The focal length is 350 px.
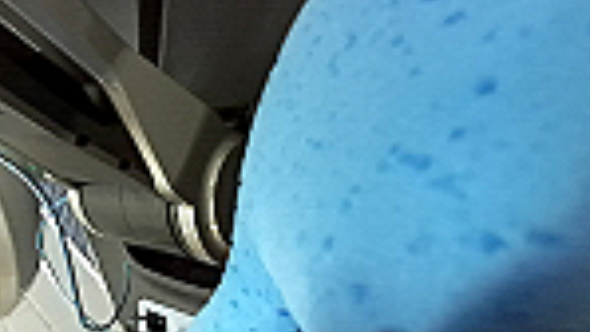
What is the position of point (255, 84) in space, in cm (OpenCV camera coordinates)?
(-4.4, -8.9, 38.1)

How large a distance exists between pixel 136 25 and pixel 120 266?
317 millimetres

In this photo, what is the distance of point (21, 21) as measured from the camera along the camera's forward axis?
19.3cm

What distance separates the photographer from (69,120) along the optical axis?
0.681ft

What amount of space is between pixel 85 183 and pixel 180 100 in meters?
0.143

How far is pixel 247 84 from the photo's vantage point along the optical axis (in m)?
0.386

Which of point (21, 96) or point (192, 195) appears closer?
point (21, 96)

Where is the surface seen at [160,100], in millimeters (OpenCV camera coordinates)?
(-95, -46, 242)

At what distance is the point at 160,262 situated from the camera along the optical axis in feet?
1.367

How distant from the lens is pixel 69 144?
0.213 metres

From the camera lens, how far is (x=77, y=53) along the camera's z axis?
0.206 meters

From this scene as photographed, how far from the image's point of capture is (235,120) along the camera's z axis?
0.368 m

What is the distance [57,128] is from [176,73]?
9.51 inches

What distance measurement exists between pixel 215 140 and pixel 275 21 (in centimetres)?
16.3

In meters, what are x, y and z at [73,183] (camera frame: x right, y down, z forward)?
(-0.209, 0.017, 0.315)

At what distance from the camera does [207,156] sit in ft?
0.887

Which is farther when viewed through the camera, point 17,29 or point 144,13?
point 144,13

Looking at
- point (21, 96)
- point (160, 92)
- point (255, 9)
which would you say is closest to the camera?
point (21, 96)

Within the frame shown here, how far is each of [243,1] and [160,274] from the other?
1.058 ft

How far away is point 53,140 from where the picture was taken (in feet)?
0.708

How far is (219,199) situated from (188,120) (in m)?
0.066

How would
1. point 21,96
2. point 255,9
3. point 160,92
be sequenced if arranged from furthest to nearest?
point 255,9, point 160,92, point 21,96
